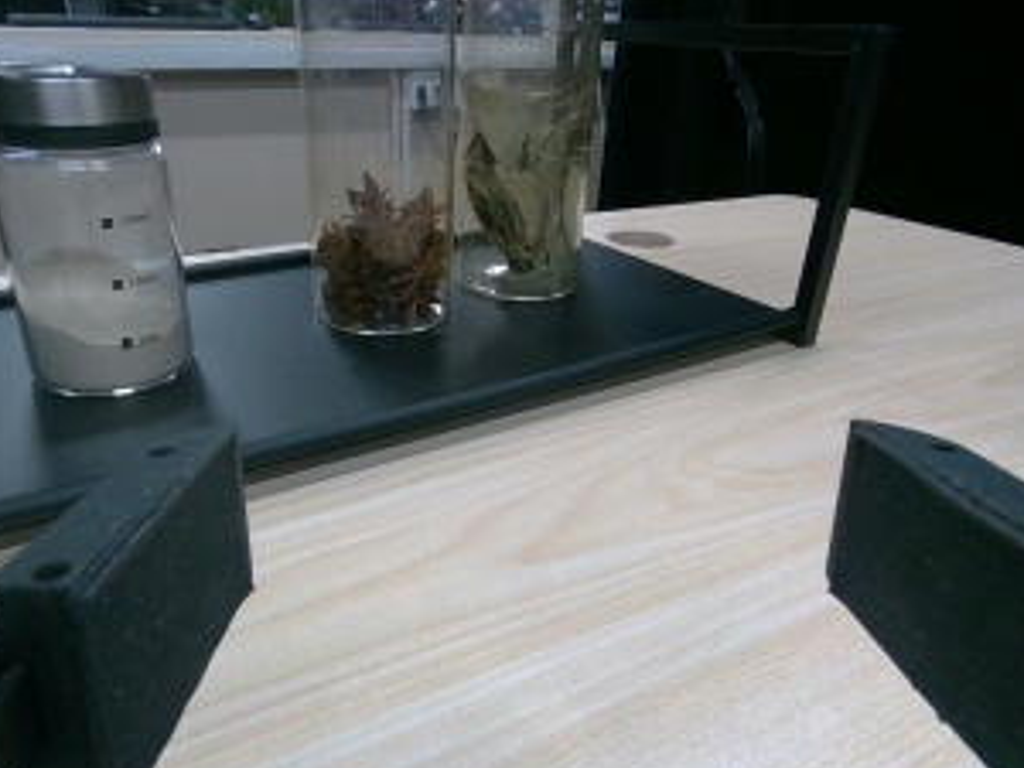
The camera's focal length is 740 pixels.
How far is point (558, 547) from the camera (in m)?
0.21
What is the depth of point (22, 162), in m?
0.23
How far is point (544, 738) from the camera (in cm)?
15.4
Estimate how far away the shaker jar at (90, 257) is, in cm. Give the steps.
Actual size ≈ 10.8 cm
Endpoints: (56, 66), (116, 395)
Size in the image = √((116 − 56)² + (395 − 66)²) = 334 px
Depth = focal length × actual size ÷ size in the image = 740 × 10.8 ÷ 334 = 23.9 cm
